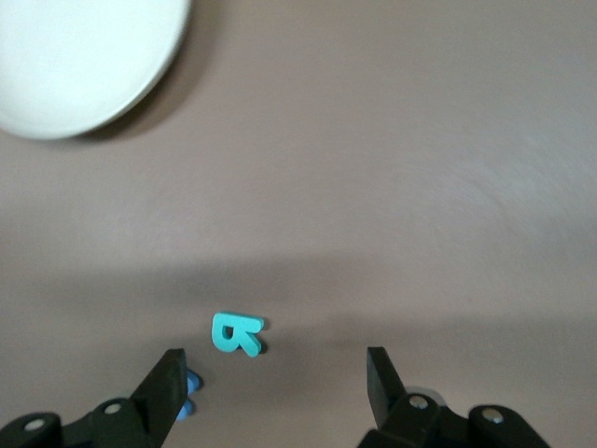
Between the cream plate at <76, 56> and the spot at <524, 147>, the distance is 324 mm.
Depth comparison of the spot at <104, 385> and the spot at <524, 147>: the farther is the spot at <104, 385>.
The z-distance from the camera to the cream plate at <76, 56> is 274 mm.
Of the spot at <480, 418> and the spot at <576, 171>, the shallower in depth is the spot at <480, 418>.
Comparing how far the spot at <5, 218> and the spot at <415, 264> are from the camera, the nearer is the spot at <415, 264>.
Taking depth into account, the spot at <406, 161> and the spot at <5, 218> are 315 mm apart.
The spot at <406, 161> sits 230 mm from the camera.
